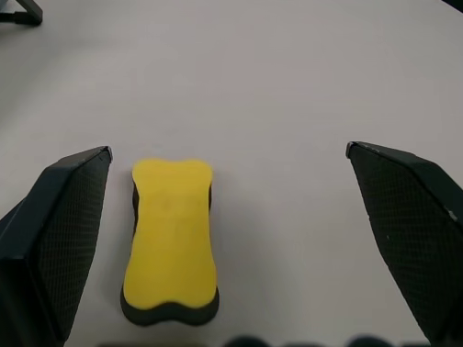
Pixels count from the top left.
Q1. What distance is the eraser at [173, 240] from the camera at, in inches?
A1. 6in

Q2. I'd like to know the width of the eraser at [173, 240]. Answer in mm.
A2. 31mm

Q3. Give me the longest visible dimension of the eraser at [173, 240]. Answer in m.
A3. 0.07m

